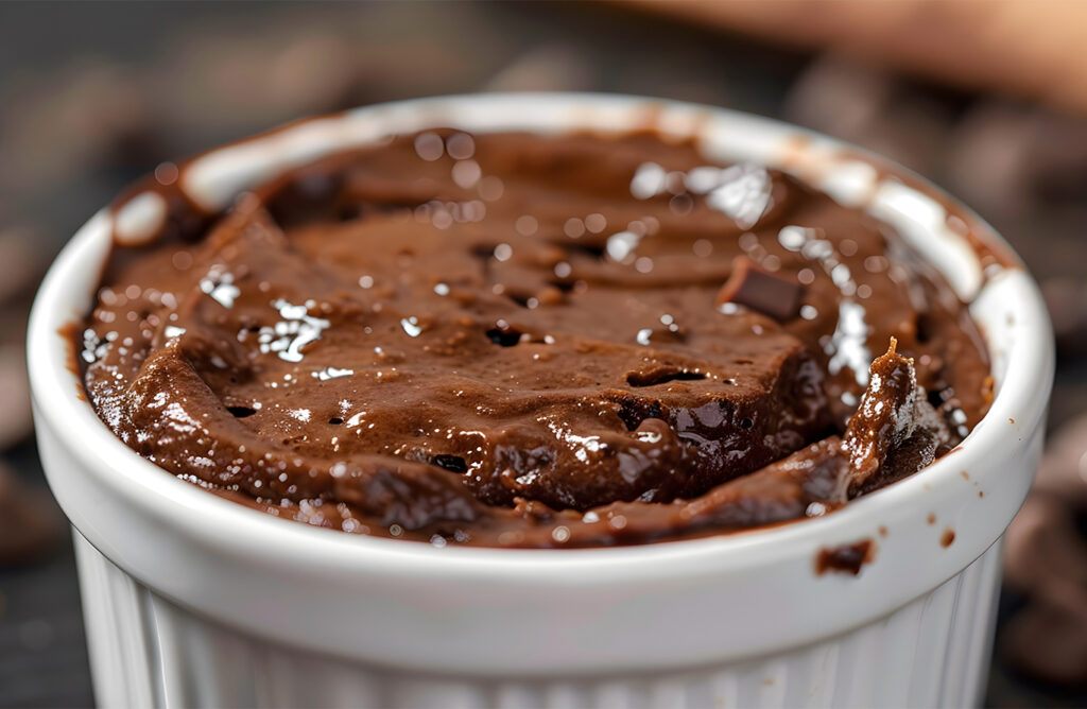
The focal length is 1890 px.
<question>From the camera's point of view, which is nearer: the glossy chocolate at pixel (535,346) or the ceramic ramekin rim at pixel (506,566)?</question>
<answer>The ceramic ramekin rim.</answer>
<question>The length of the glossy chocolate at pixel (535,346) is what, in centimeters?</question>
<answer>8.4 cm.</answer>
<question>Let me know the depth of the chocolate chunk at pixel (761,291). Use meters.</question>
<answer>0.184 m.</answer>
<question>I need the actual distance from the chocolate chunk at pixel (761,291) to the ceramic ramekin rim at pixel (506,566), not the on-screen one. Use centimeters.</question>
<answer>5.0 cm.</answer>
